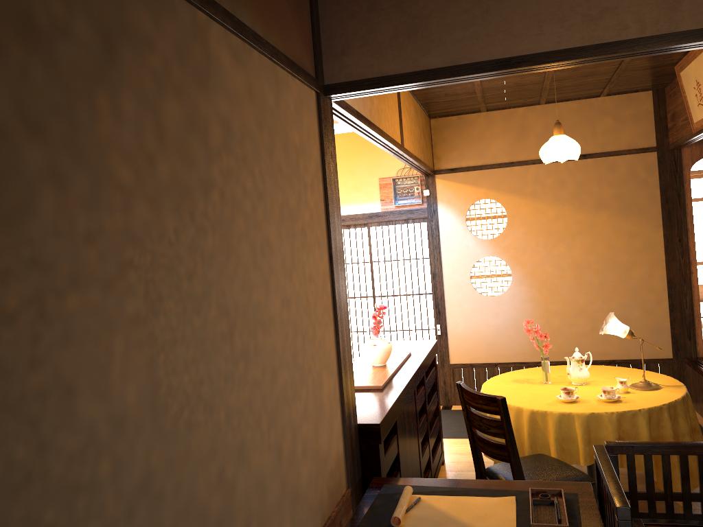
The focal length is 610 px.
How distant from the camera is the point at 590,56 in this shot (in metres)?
2.37

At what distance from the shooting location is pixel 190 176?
4.95ft

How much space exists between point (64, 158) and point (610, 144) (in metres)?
5.82

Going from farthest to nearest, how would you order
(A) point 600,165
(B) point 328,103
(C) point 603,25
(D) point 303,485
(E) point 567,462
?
(A) point 600,165
(E) point 567,462
(B) point 328,103
(C) point 603,25
(D) point 303,485

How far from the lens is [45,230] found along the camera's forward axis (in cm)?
103

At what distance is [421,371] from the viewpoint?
3.98 meters

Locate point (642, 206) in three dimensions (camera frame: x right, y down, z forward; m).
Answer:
(2.83, -0.39, 5.91)

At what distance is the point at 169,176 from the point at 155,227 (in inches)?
5.5

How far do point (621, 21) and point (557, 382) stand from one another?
2.71 m

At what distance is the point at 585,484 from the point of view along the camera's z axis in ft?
7.81

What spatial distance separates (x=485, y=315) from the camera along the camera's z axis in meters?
6.32

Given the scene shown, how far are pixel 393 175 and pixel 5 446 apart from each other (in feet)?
19.0

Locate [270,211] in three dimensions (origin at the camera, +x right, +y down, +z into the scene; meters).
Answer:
(-0.27, -0.11, 1.99)

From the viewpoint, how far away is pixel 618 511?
1.82 metres

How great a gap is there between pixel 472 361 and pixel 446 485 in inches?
157

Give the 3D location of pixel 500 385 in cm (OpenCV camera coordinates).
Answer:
(106, 100, 434)

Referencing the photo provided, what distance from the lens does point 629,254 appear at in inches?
234

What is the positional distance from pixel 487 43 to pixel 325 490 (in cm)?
188

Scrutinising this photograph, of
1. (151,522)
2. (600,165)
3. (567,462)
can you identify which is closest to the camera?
(151,522)

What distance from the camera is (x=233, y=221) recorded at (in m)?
1.72

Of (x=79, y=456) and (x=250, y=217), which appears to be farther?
(x=250, y=217)

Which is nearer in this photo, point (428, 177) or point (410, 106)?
point (410, 106)

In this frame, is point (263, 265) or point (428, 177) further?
point (428, 177)
